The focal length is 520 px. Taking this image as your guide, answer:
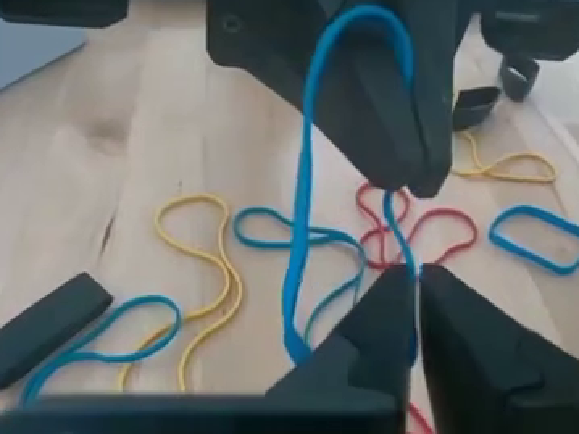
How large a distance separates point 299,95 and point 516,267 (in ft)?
0.717

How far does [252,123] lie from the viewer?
37.7cm

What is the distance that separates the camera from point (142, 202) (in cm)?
32.1

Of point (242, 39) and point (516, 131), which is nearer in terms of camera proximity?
point (242, 39)

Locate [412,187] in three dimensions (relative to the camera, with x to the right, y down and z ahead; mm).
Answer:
(24, -6, 101)

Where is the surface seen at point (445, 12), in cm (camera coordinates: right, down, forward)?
(3.4, -4.4, 10.8)

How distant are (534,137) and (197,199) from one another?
25.7cm

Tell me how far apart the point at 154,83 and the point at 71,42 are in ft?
0.230

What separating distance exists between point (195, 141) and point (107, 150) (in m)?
0.054

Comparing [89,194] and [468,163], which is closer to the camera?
[89,194]

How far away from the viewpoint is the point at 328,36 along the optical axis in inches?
4.18

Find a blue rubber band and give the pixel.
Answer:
(334, 163)

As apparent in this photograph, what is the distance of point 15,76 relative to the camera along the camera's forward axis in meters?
0.385

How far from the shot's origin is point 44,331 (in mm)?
248

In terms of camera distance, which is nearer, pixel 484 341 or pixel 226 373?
pixel 484 341

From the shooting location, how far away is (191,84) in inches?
15.95

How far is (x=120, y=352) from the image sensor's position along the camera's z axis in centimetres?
25.6

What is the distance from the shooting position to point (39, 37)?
385 mm
